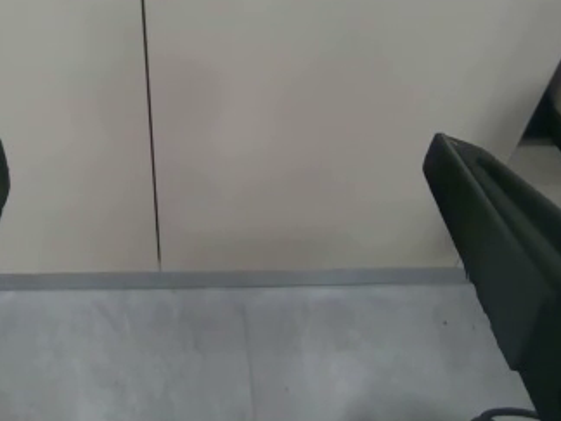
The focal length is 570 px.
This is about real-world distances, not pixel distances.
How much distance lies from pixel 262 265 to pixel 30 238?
1.002 feet

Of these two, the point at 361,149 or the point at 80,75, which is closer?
the point at 80,75

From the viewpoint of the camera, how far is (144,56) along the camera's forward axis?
1.669 feet

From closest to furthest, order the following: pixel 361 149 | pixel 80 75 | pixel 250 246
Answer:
pixel 80 75, pixel 361 149, pixel 250 246

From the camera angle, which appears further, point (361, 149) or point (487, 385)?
point (487, 385)

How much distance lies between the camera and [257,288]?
889mm

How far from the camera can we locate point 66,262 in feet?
2.336

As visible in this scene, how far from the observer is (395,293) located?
3.004ft

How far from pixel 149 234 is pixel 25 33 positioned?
11.80 inches

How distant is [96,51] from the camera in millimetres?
496

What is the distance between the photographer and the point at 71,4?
1.506 ft

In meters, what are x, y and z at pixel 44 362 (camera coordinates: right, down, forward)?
(-0.332, 0.216, 0.756)

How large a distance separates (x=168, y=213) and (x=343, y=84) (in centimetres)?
25.5

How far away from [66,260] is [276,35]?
40.6cm

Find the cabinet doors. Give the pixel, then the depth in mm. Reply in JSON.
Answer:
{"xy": [146, 37], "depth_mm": 495}

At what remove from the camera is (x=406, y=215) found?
0.729 metres

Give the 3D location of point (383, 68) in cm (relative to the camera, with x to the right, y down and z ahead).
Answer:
(9.6, -13.7, 56.2)

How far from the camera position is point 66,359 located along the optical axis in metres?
0.763
